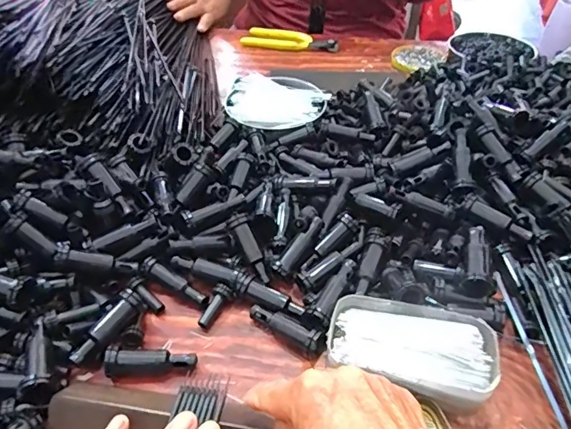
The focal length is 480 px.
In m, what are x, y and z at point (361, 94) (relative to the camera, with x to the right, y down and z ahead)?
(0.100, -0.157, 0.627)

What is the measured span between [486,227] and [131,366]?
32.9 centimetres

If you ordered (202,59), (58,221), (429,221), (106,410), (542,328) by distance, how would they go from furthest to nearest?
(202,59) > (429,221) > (58,221) > (542,328) > (106,410)

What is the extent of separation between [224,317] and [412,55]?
55.7cm

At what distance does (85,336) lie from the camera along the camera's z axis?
14.36 inches

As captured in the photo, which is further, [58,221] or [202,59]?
[202,59]

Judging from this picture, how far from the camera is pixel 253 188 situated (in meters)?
0.510

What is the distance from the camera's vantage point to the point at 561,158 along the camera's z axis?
47.9cm

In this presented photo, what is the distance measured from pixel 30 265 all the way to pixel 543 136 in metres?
0.506

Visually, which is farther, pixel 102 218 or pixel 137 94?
pixel 137 94

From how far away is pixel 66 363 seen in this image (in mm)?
366

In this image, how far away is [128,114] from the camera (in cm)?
54.1

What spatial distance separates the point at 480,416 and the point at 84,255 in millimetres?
335

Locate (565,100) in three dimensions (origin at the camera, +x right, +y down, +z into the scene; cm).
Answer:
(34.0, -13.9, 58.0)

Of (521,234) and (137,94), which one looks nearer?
(521,234)

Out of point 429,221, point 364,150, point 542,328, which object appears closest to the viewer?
point 542,328

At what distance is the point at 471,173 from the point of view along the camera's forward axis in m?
0.476

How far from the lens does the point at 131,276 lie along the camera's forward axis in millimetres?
416

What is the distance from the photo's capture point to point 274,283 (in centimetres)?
43.2

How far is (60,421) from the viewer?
33.0cm

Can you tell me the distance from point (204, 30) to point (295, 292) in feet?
1.958

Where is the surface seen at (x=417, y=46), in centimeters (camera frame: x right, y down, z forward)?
(21.2, -27.1, 77.1)

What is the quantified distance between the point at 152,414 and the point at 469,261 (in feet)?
0.895
